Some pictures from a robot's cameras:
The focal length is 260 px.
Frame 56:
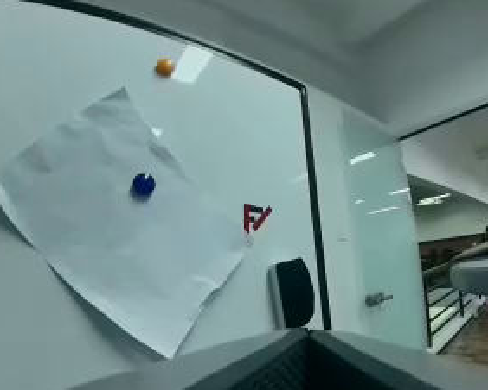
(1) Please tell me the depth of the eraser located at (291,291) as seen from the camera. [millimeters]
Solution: approx. 406 mm
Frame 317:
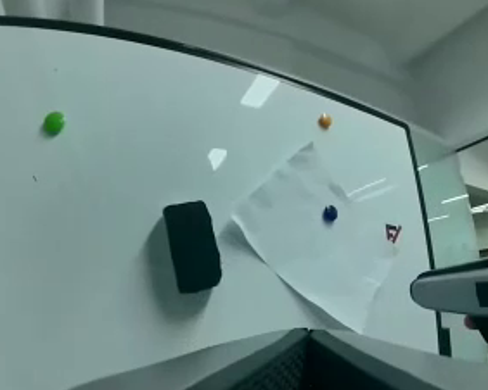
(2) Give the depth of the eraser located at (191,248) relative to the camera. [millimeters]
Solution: approx. 326 mm
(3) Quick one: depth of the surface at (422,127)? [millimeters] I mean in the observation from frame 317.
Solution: approx. 2325 mm
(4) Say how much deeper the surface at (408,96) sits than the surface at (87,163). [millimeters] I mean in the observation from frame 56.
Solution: approx. 1762 mm
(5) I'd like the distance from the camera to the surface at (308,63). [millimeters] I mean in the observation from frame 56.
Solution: approx. 2137 mm
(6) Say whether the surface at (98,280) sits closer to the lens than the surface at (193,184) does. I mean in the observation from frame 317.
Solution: yes
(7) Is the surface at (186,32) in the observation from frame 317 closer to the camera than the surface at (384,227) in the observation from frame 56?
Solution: yes
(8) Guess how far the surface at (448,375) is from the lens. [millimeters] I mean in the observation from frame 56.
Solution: approx. 51 mm
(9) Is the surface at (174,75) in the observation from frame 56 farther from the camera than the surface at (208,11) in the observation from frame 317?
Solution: no
